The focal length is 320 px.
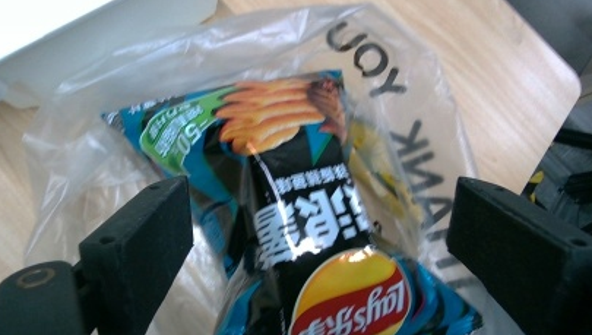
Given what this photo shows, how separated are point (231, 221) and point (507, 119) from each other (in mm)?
306

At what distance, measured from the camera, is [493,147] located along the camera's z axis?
1.032 feet

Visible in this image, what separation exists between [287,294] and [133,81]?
0.489 ft

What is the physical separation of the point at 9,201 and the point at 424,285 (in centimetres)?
24.8

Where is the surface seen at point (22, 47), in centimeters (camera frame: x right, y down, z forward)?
(-12.8, -5.6, 14.6)

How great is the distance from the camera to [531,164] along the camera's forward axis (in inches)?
12.70

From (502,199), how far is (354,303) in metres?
0.076

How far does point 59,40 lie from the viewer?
0.533 ft

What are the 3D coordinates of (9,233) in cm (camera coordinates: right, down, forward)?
(-17.6, 4.0, 19.1)

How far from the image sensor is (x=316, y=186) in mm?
137

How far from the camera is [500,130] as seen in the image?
323 mm

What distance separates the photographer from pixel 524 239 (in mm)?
69

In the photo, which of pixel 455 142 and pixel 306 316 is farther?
pixel 455 142

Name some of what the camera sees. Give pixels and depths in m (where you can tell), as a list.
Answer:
- chip packet [304, 215]: 0.131 m
- clear plastic bag [423, 135]

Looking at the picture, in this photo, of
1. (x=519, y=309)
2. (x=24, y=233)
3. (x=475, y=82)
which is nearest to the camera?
(x=519, y=309)

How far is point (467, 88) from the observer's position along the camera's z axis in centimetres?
32.5

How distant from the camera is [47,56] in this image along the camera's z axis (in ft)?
0.542

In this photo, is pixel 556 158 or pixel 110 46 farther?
pixel 556 158
